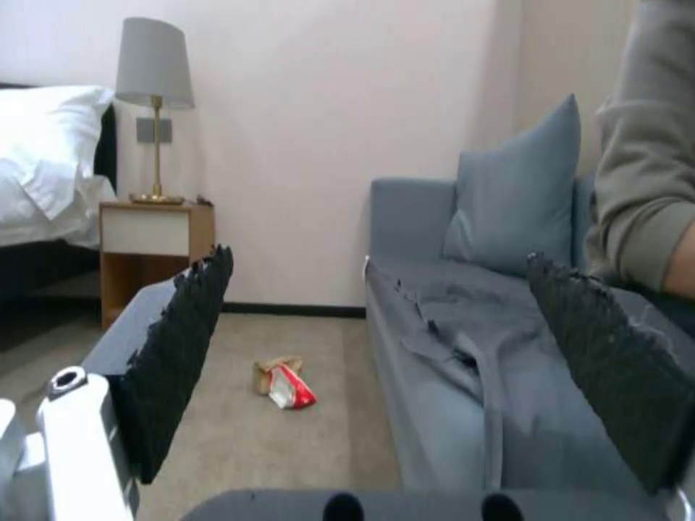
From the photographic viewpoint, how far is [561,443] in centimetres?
40.0

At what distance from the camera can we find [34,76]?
69.91 inches

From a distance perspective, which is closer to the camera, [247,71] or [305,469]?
[305,469]

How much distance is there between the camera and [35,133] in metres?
1.512

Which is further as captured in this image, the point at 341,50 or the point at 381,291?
the point at 341,50

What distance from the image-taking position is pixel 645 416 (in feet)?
0.250

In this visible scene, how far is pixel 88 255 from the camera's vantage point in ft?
5.296

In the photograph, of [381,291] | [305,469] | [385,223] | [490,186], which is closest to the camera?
[305,469]

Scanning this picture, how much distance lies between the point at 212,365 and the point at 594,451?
1249mm

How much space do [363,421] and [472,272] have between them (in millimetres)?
548

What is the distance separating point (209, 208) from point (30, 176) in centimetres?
69.7

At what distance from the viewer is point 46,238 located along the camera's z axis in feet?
4.206

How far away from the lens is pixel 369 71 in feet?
6.051

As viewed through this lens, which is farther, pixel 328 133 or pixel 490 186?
pixel 328 133

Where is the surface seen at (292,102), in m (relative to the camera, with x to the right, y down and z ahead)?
(-0.287, -0.630, 1.850)

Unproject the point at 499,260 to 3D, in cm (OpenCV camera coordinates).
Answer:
(58.1, -0.3, 134.5)

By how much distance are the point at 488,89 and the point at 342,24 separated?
0.816 meters

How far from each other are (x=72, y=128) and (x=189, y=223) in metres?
0.652

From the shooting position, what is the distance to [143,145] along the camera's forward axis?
1.834m

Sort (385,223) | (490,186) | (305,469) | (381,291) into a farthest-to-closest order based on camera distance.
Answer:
(385,223)
(490,186)
(381,291)
(305,469)

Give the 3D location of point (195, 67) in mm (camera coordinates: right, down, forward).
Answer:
(-786, -756, 1816)

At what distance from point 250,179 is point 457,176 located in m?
1.073

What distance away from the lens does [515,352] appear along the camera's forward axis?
0.552m
